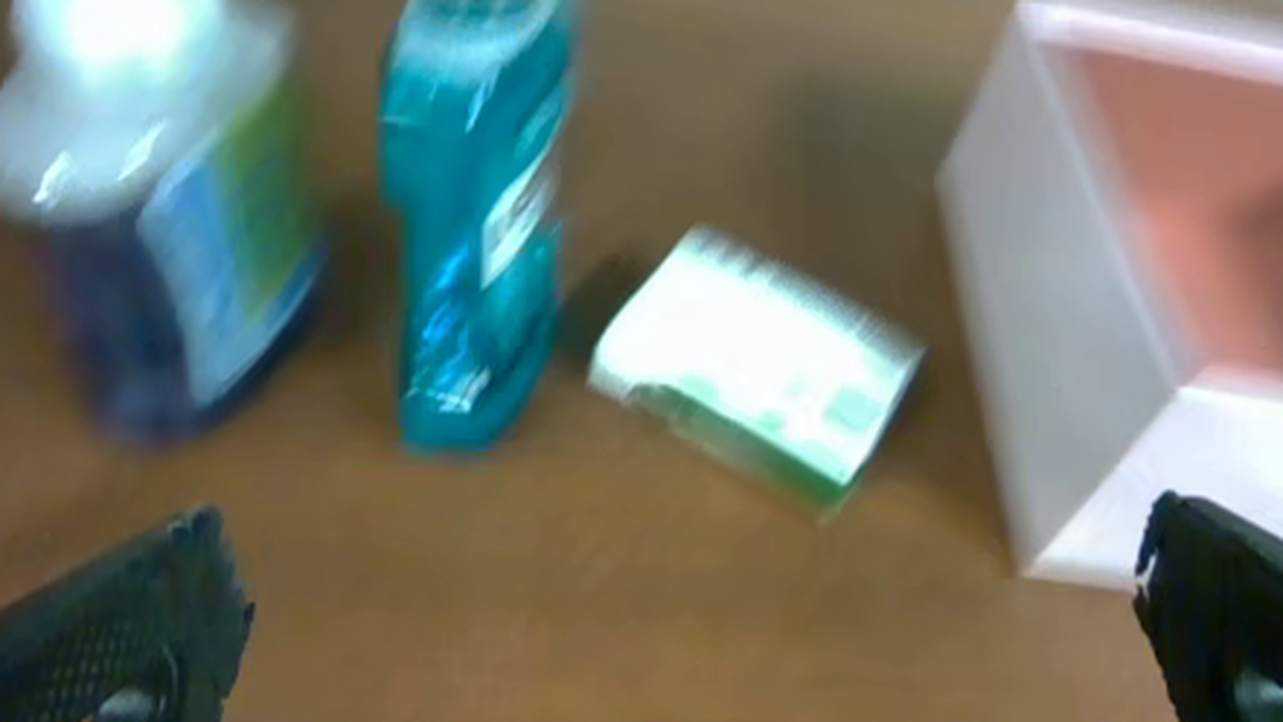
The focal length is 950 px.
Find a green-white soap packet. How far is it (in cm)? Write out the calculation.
Pixel: (743, 350)
Opposite edges: (635, 294), (880, 434)
Apparent size = sqrt((880 - 635)^2 + (434 - 294)^2) = 282 px
True size: about 8.6 cm
Depth = focal length * true size / apparent size = 950 * 8.6 / 282 = 29.0 cm
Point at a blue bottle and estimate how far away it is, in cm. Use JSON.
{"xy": [478, 74], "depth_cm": 20.0}
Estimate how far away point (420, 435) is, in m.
0.271
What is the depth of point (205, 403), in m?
0.258
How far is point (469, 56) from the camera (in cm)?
19.9
